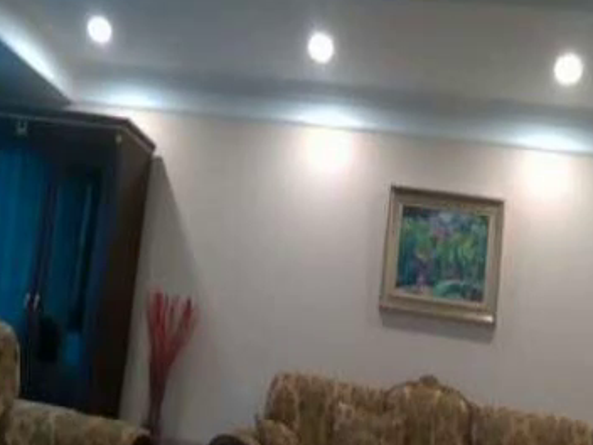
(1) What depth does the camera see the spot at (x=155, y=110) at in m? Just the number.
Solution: 4.37
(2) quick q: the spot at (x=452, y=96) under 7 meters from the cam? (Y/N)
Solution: Y
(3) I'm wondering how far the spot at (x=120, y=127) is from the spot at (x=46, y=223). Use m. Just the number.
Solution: 0.72
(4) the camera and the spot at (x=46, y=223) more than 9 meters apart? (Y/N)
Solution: N
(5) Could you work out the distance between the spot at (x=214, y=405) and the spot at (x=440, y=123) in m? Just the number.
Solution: 2.16
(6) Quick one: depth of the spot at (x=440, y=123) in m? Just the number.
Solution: 3.82
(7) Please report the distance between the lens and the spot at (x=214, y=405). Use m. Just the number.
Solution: 3.81
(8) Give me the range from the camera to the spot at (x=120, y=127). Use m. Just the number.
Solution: 3.87
